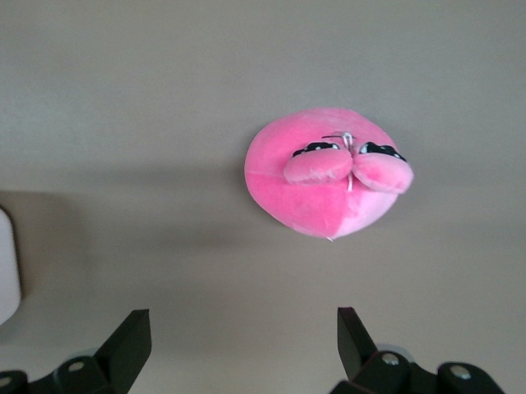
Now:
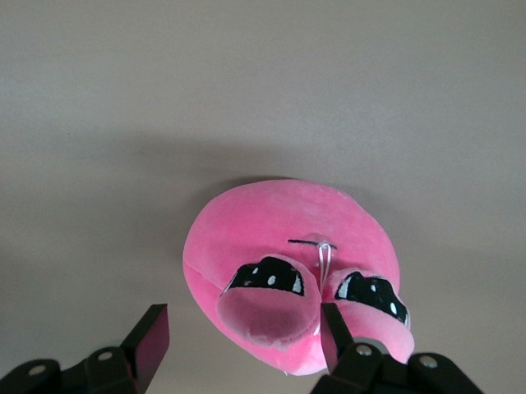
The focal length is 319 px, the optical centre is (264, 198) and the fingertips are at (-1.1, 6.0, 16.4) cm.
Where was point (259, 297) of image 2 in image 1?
[312, 154]
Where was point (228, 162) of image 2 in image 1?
[263, 111]
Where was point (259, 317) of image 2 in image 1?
[315, 161]
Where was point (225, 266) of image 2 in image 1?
[284, 159]
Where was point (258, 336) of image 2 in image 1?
[317, 169]
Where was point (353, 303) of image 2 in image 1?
[371, 153]
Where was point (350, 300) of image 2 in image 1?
[369, 153]
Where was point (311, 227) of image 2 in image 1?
[336, 128]
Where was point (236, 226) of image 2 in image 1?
[284, 136]
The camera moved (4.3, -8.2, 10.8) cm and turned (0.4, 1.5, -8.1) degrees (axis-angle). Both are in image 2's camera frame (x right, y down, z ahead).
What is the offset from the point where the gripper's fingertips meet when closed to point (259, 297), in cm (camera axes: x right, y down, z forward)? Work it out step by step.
Match in image 1: (312, 154)
Lens distortion: small
Without the rotation = (312, 154) rotated by (-0.4, -1.5, 8.1) degrees = (309, 163)
Disparity in y = 163 - 297 = -134 px
Pixels from centre = 163 - 198 = -35 px
Depth = (focal length × move down - pixels from centre × move ahead) / disparity = (319 × (-8.2) - (-35) × 10.8) / (-134) = (-2615.8 - (-378)) / (-134) = -2237.8 / (-134) = 16.7 cm
Right of the camera = (x - centre x) × depth / focal length = (259 - 264) × 16.7 / 319 = -0.3 cm
Down from the camera = (y - centre y) × depth / focal length = (297 - 198) × 16.7 / 319 = 5.2 cm
From the fingertips = (right, down, depth) - fingertips = (-0.3, 5.2, 16.7) - (-1.1, 6.0, 16.4) = (0.8, -0.8, 0.3) cm
Between the fingers? yes
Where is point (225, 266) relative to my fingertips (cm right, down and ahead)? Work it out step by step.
Match in image 1: (284, 159)
Lens distortion: small
Without the rotation = (284, 159) rotated by (-0.4, -1.5, 8.1) degrees = (281, 164)
Disparity in y = 164 - 266 = -102 px
Pixels from centre = 164 - 198 = -34 px
Depth = (focal length × move down - pixels from centre × move ahead) / disparity = (319 × (-8.2) - (-34) × 10.8) / (-102) = (-2615.8 - (-367.2)) / (-102) = -2248.6 / (-102) = 22.0 cm
Right of the camera = (x - centre x) × depth / focal length = (225 - 264) × 22.0 / 319 = -2.7 cm
Down from the camera = (y - centre y) × depth / focal length = (266 - 198) × 22.0 / 319 = 4.7 cm
From the fingertips = (right, down, depth) - fingertips = (-2.7, 4.7, 22.0) - (-1.1, 6.0, 16.4) = (-1.6, -1.3, 5.6) cm
Between the fingers? no
